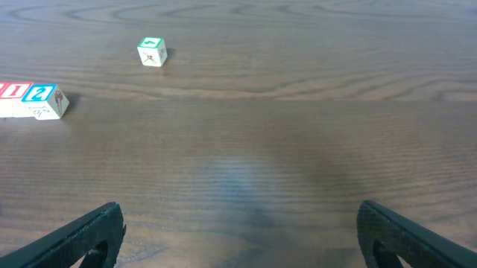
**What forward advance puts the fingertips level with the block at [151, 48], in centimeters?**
The block at [151, 48] is 28.0 cm ahead.

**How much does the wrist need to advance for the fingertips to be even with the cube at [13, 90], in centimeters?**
Approx. 19.9 cm.

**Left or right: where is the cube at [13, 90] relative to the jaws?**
It's left for the cube at [13, 90].

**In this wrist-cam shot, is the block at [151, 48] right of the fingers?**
No.

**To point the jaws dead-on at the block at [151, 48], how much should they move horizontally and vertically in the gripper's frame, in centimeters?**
Move 11.9 cm to the left and 4.0 cm up.

